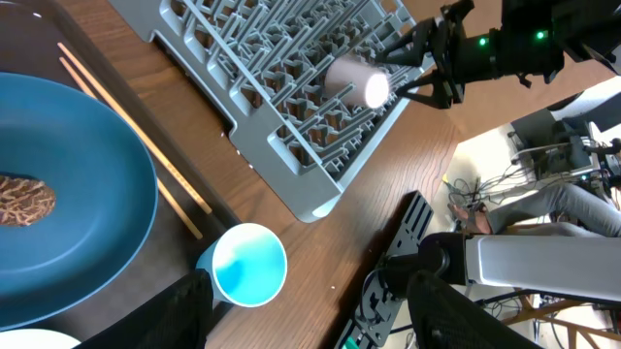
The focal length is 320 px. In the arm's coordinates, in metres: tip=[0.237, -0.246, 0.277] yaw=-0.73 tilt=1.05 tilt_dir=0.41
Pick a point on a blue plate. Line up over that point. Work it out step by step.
Blue plate: pixel (70, 144)
Where the gripper would land: (136, 311)
Error right in the image ~ -0.095 m
Error up in the image ~ 0.146 m
Image right, in the arm's axes = (cos(yaw), sin(yaw)) = (cos(-0.73), sin(-0.73)) = (0.745, -0.667)
Image up, in the arm's axes = (-sin(yaw), cos(yaw)) = (0.667, 0.745)
Move = error right * image right + error up * image up = -0.095 * (0.745, -0.667) + 0.146 * (0.667, 0.745) = (0.027, 0.172) m
Goal = tip + move = (0.237, -0.246) + (0.027, 0.172) = (0.264, -0.074) m
Distance to move = sqrt(0.027**2 + 0.172**2) = 0.174 m
Lined up before the move (within 0.02 m)? 0.174 >= 0.02, so no
